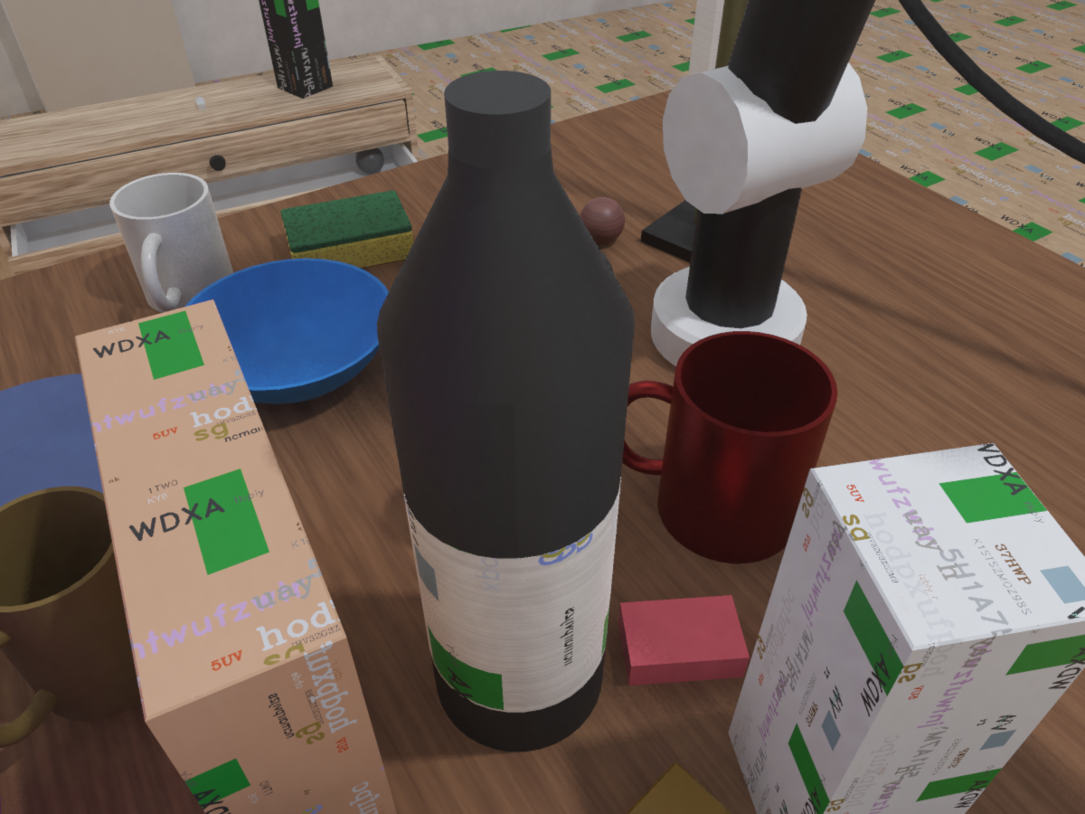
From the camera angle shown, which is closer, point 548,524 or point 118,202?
point 548,524

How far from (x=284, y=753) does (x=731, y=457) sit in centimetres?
25.8

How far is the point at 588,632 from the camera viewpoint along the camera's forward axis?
37.2 centimetres

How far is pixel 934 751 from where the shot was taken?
0.298 meters

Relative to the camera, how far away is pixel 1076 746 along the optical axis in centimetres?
42.1

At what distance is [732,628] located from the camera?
44.8cm

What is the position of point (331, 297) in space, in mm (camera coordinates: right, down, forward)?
(-163, -85, 660)

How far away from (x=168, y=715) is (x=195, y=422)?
0.414ft

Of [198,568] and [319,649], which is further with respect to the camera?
[198,568]

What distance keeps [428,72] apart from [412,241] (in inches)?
90.21

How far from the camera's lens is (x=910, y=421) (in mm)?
590

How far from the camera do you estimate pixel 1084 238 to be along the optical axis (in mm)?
2052

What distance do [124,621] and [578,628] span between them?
0.219 meters

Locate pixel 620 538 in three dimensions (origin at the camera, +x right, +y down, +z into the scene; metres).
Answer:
(0.047, 0.079, 0.516)

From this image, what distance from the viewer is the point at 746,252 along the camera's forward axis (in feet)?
1.862

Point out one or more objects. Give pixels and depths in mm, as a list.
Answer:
- bottle (509,422): 266 mm
- mug (731,468): 450 mm

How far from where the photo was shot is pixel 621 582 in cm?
49.2

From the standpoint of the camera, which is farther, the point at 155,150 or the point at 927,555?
the point at 155,150
